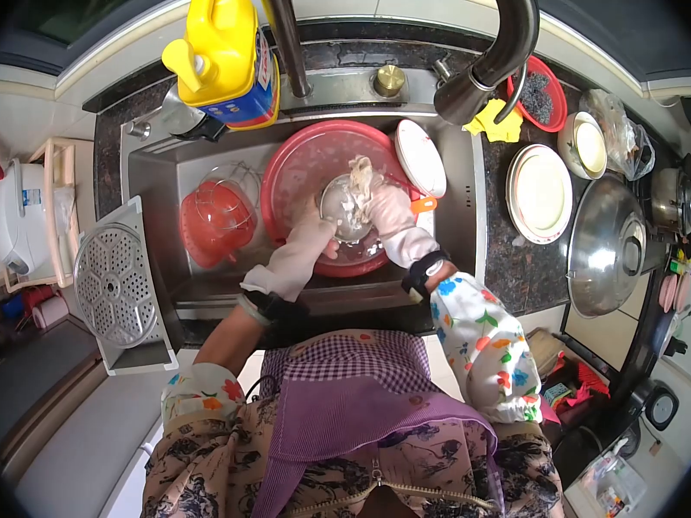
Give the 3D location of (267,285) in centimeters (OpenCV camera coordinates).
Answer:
(-10.4, 3.5, 34.1)

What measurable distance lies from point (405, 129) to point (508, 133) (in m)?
0.227

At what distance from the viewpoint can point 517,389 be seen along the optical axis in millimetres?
217

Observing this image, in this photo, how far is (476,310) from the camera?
0.306 m

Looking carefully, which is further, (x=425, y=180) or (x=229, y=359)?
(x=425, y=180)

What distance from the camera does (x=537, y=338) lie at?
1247 millimetres

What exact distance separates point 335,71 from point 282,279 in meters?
0.363

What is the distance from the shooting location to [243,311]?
13.34 inches

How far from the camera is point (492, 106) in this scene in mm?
378

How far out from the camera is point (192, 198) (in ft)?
1.872

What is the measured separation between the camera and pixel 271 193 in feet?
1.737

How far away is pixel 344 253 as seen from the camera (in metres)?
0.559

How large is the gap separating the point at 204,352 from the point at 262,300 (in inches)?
4.57

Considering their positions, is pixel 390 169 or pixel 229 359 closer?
pixel 229 359

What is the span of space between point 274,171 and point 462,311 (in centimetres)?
43.4

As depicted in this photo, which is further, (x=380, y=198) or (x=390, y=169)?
(x=390, y=169)

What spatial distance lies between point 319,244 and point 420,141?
1.203 feet

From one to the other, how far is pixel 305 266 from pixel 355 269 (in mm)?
215

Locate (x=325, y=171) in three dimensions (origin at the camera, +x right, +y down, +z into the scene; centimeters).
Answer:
(-4.1, -18.2, 52.8)

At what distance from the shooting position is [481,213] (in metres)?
0.454

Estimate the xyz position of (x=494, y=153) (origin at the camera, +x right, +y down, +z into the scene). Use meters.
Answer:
(0.289, -0.202, 0.423)
